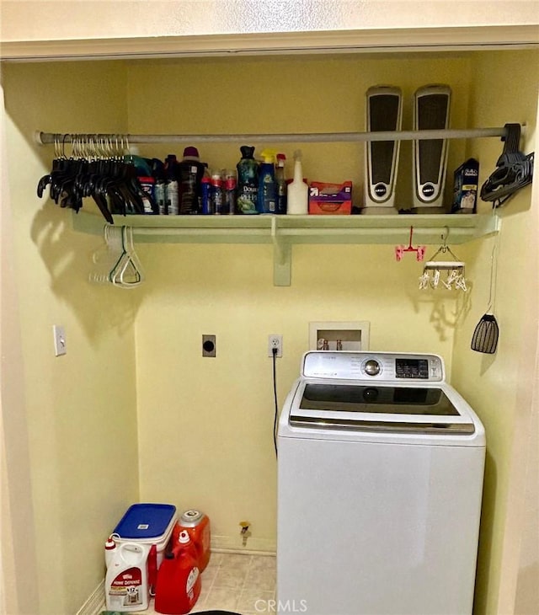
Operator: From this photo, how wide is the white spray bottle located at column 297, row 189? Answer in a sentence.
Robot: I'd estimate 0.08 m.
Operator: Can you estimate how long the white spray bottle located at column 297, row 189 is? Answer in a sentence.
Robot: It's 0.26 m long.
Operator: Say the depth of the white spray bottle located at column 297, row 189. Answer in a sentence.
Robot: The camera is 2.27 m from the white spray bottle located at column 297, row 189.
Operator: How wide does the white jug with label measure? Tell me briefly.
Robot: Looks like 0.17 m.
